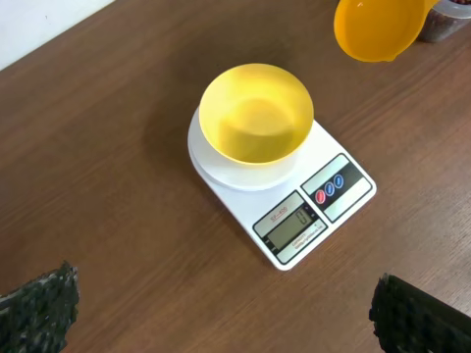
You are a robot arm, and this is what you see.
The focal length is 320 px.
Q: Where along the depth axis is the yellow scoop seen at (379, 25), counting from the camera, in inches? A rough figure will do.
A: Roughly 10 in from the viewpoint.
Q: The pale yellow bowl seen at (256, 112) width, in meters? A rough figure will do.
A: 0.12 m wide.
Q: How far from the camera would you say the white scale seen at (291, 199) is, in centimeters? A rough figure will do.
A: It's roughly 37 cm from the lens.
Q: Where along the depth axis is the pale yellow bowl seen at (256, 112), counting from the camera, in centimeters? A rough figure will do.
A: About 38 cm from the camera.
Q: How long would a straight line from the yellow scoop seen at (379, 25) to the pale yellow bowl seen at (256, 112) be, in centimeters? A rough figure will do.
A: The distance is about 16 cm.
